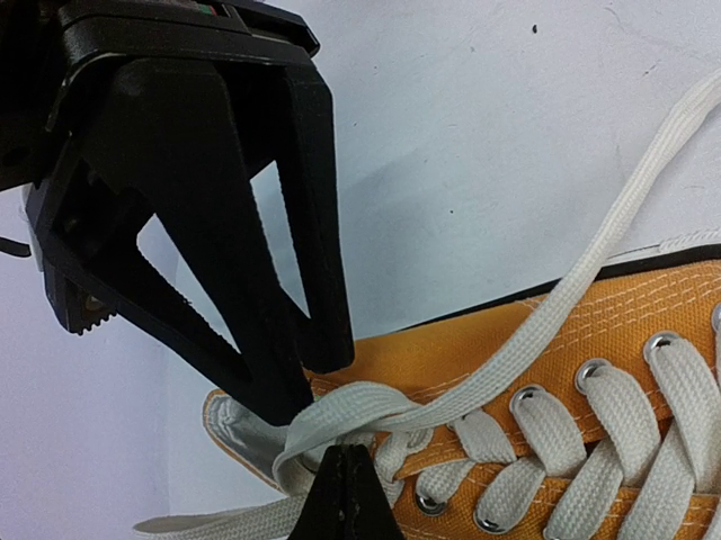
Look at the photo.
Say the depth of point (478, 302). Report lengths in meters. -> Roughly 0.145 m.
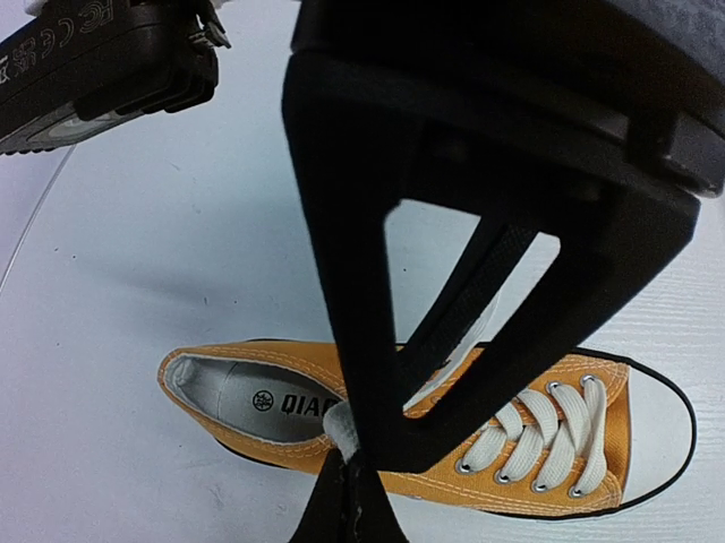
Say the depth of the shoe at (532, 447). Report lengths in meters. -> Roughly 0.123 m.
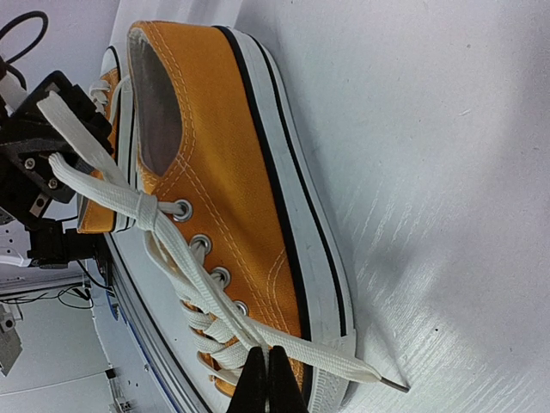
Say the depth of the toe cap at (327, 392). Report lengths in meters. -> Roughly 0.120 m.
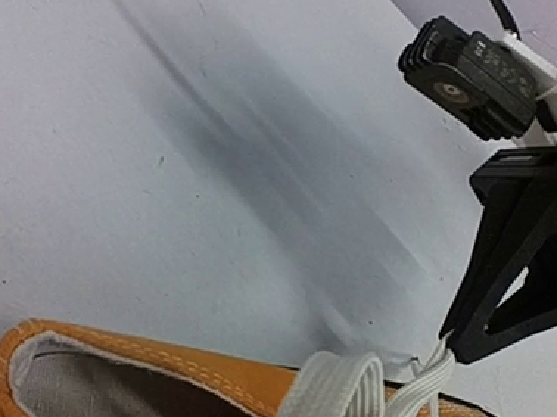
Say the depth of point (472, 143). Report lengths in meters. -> Roughly 0.497 m.
